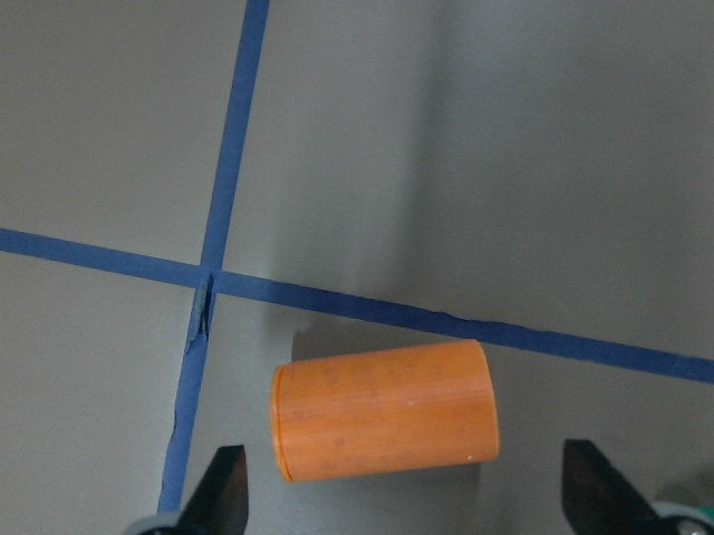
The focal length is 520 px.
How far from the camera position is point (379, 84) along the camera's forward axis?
22.3 cm

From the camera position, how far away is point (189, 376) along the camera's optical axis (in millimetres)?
230

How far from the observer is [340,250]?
8.88 inches

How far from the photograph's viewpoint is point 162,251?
9.02 inches

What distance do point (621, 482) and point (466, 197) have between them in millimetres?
132

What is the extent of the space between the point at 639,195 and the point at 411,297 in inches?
4.17

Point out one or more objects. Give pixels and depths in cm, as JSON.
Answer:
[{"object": "plain orange cylinder", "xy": [382, 411], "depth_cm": 18.1}]

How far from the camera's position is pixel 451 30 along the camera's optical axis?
221mm

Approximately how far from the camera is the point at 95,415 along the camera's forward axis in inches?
9.15

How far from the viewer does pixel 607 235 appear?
0.220m

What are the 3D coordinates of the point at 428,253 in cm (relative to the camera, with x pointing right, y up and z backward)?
(3.0, 0.7, -22.4)

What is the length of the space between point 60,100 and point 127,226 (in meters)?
0.064

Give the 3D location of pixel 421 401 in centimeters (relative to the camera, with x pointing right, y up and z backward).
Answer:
(2.1, -4.6, -18.1)

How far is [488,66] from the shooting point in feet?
0.724

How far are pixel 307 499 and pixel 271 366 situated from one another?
0.203 feet
